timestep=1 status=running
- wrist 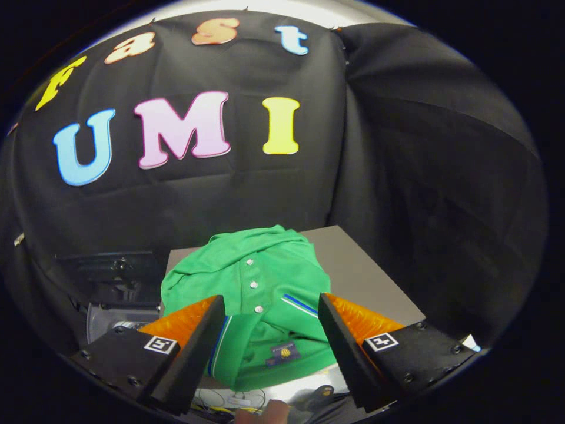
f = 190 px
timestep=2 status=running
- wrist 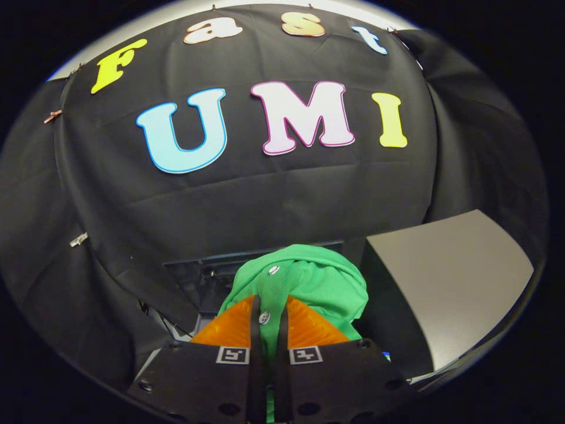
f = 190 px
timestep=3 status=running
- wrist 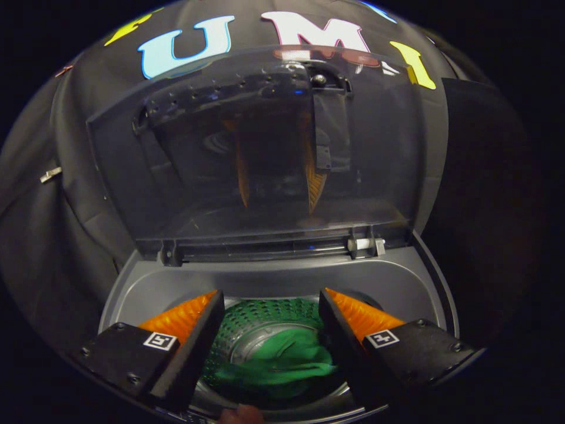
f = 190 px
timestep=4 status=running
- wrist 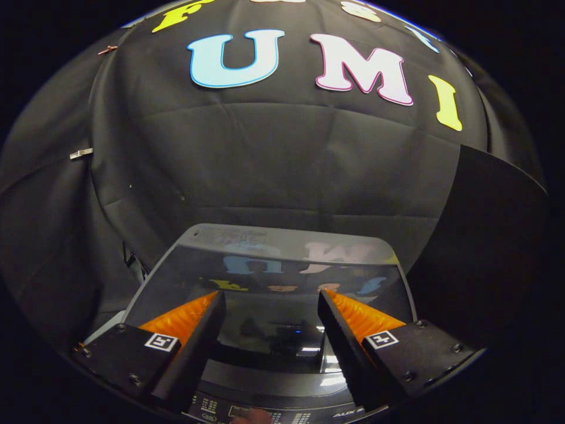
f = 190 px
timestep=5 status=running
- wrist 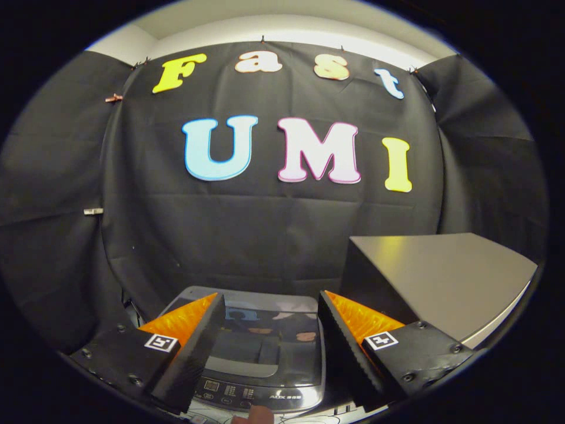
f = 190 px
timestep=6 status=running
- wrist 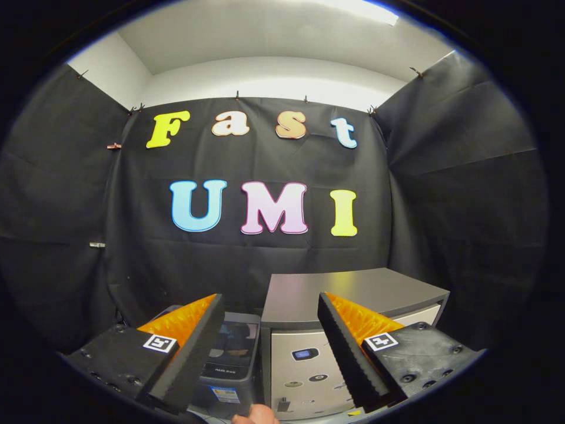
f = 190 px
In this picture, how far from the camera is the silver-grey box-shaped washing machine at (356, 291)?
36.9 cm
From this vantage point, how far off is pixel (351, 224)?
102.8 cm
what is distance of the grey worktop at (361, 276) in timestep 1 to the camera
30.4 cm
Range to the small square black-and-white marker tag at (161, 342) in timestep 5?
5.5 cm
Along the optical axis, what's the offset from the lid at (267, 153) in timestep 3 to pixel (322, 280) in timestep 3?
4.1 cm
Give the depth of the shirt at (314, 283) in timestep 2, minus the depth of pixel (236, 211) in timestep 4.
-47.3 cm
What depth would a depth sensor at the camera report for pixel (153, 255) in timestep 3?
22.1 cm
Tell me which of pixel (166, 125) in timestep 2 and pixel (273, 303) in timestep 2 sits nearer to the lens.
Pixel (273, 303) in timestep 2
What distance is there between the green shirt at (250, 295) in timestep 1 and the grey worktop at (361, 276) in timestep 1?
19.8 cm
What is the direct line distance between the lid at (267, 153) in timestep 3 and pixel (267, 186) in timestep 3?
3.5 cm
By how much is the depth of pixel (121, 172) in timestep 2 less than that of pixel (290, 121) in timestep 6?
61.7 cm
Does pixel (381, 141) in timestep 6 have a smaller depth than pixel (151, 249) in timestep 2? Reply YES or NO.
NO
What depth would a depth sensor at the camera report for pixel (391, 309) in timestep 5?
15.0 cm
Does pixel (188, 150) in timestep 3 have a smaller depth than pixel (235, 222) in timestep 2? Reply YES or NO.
YES
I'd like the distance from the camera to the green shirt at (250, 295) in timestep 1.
23.1 cm
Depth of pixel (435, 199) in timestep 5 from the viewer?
75.2 cm
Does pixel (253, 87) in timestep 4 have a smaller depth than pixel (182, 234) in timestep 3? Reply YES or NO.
NO
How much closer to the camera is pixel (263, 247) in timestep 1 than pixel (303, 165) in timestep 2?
34.4 cm
